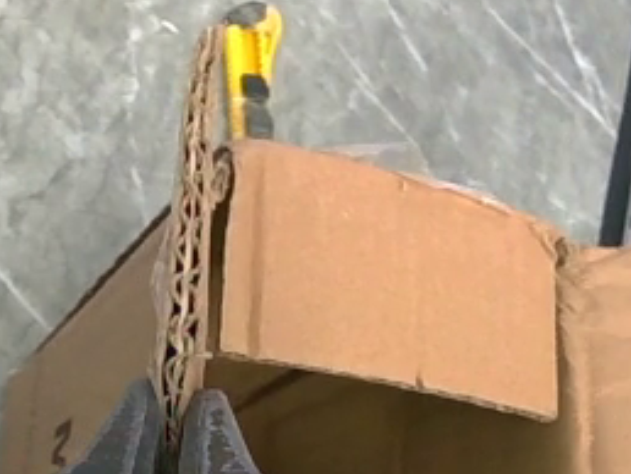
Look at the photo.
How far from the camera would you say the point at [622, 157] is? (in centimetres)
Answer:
62
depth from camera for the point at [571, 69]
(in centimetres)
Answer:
62
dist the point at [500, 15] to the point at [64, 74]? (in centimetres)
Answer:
29
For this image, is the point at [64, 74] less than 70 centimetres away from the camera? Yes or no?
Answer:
Yes
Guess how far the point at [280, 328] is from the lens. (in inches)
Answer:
8
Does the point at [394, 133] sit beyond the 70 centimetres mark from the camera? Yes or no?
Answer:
No
